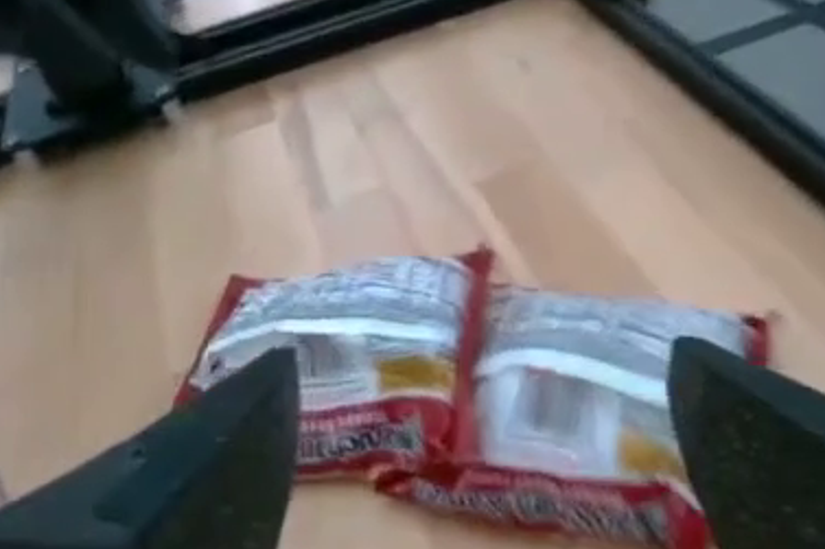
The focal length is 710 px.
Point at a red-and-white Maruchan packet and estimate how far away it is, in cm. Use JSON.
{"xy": [563, 464], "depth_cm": 25.7}
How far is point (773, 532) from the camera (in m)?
0.079
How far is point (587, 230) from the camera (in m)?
0.372
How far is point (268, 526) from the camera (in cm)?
8.8
